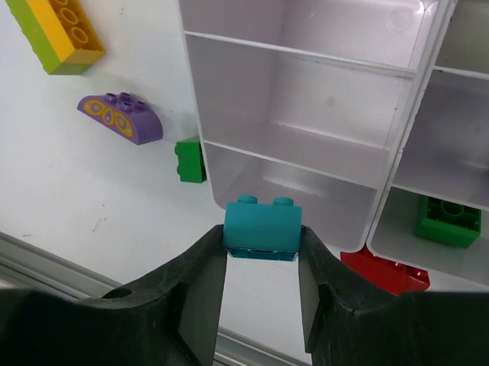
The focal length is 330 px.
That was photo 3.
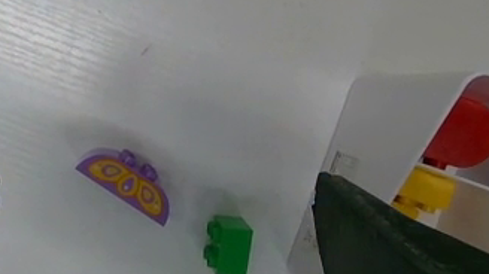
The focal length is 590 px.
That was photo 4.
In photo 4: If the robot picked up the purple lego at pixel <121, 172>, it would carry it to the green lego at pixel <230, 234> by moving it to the right in the frame.
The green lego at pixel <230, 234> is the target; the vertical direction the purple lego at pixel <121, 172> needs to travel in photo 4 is down.
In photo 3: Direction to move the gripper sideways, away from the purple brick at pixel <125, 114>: right.
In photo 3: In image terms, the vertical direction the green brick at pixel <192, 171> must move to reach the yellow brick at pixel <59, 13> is up.
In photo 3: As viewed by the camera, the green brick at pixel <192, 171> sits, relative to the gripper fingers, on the left.
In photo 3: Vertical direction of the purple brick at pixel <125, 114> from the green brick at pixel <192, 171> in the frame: up
